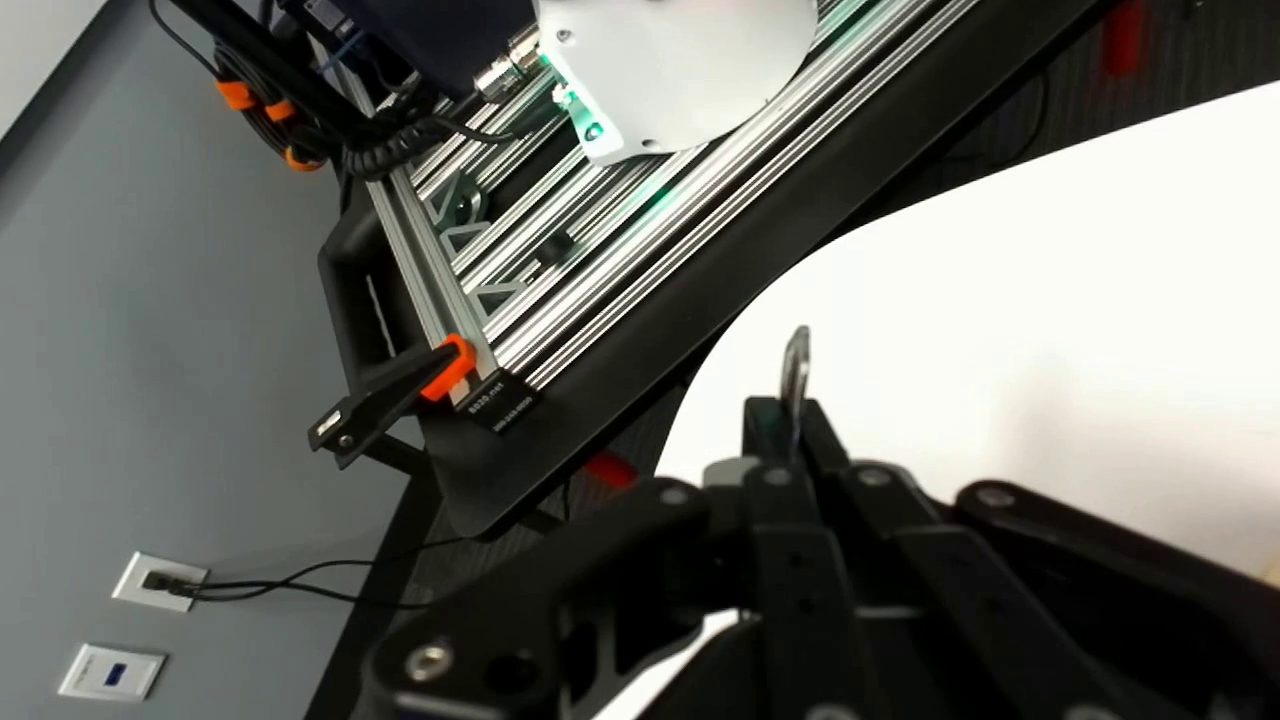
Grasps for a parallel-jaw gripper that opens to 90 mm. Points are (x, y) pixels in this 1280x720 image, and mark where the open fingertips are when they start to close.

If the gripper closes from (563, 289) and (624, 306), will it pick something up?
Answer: No

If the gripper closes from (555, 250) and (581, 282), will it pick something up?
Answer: Yes

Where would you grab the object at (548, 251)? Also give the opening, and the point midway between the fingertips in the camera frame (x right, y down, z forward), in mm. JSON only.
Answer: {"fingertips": [[567, 285], [577, 236]], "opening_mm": 34, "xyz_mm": [-42, -59, 420]}

